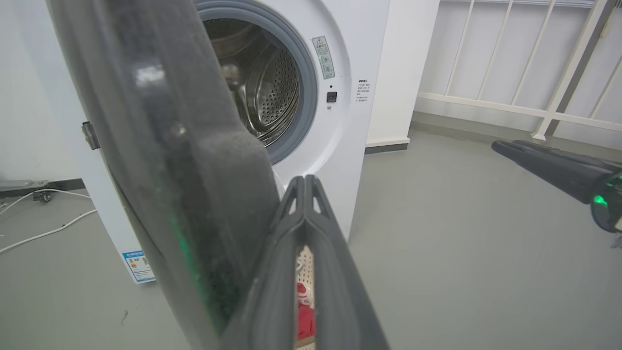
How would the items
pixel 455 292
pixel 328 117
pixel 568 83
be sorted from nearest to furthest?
pixel 328 117 < pixel 455 292 < pixel 568 83

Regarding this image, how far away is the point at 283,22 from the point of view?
0.427 meters

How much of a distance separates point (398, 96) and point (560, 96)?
1.085 m

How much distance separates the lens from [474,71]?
1.618 m

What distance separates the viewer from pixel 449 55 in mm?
1662

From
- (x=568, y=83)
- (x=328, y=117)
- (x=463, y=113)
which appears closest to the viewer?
(x=328, y=117)

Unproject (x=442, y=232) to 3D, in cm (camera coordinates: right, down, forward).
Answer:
(47.9, 22.9, 84.0)

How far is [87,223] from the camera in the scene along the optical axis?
839 millimetres

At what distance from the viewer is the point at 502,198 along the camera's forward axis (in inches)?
39.98

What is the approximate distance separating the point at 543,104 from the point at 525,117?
126mm

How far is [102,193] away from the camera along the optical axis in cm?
46.6

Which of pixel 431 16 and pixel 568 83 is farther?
pixel 568 83

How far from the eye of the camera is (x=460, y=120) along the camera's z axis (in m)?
1.790

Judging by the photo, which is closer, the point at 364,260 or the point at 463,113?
the point at 364,260

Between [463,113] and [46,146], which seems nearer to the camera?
[46,146]

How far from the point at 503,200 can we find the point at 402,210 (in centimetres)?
47.4

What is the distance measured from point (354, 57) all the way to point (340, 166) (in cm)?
25.4

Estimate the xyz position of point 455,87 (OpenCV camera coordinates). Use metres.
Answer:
(1.092, -0.599, 1.736)

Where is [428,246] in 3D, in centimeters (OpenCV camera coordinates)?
(40.1, 26.2, 78.8)

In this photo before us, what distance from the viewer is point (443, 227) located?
0.862 m

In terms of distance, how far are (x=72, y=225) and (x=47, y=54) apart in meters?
0.769

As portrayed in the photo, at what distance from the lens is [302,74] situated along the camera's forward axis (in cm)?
48.4

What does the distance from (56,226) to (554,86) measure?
8.575ft
